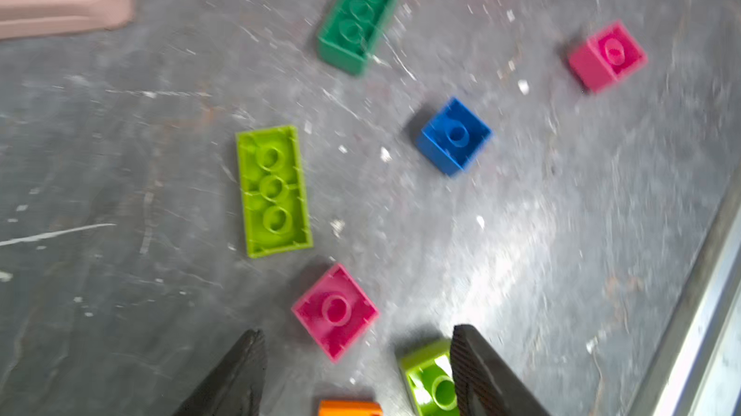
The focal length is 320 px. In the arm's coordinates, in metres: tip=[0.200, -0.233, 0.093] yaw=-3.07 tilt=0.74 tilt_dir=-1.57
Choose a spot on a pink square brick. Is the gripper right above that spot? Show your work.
Pink square brick: pixel (336, 313)
Spot straight below the gripper: (350, 315)
Offset right in the picture ≈ -0.007 m
Offset up in the picture ≈ 0.001 m
Picture right, in the arm's axes = (cos(yaw), sin(yaw)) = (cos(-3.07), sin(-3.07)) = (-0.997, -0.072)
Picture up, in the arm's axes = (-sin(yaw), cos(yaw)) = (0.072, -0.997)
Move = offset right · picture right + offset up · picture up = -0.007 · (-0.997, -0.072) + 0.001 · (0.072, -0.997) = (0.007, 0.000) m
Goal = tip + move = (0.200, -0.233) + (0.007, 0.000) = (0.207, -0.233) m
Distance to move = √(0.007² + 0.000²) = 0.007 m
Lined up (within 0.02 m)? 0.007 < 0.02, so yes
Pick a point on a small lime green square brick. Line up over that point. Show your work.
Small lime green square brick: pixel (427, 364)
Spot straight below the gripper: (350, 315)
Offset right in the picture ≈ 0.039 m
Offset up in the picture ≈ -0.021 m
Picture right, in the arm's axes = (cos(yaw), sin(yaw)) = (cos(-3.07), sin(-3.07)) = (-0.997, -0.072)
Picture up, in the arm's axes = (-sin(yaw), cos(yaw)) = (0.072, -0.997)
Move = offset right · picture right + offset up · picture up = 0.039 · (-0.997, -0.072) + (-0.021) · (0.072, -0.997) = (-0.040, 0.018) m
Goal = tip + move = (0.200, -0.233) + (-0.040, 0.018) = (0.160, -0.215) m
Distance to move = √((-0.040)² + 0.018²) = 0.044 m
Lined up before the move (within 0.02 m)? 0.044 ≥ 0.02, so no
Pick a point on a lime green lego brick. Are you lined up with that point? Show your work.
Lime green lego brick: pixel (273, 191)
Spot straight below the gripper: (350, 315)
Offset right in the picture ≈ -0.042 m
Offset up in the picture ≈ 0.059 m
Picture right, in the arm's axes = (cos(yaw), sin(yaw)) = (cos(-3.07), sin(-3.07)) = (-0.997, -0.072)
Picture up, in the arm's axes = (-sin(yaw), cos(yaw)) = (0.072, -0.997)
Move = offset right · picture right + offset up · picture up = -0.042 · (-0.997, -0.072) + 0.059 · (0.072, -0.997) = (0.046, -0.056) m
Goal = tip + move = (0.200, -0.233) + (0.046, -0.056) = (0.246, -0.289) m
Distance to move = √(0.046² + (-0.056)²) = 0.072 m
Lined up (within 0.02 m)? 0.072 ≥ 0.02, so no
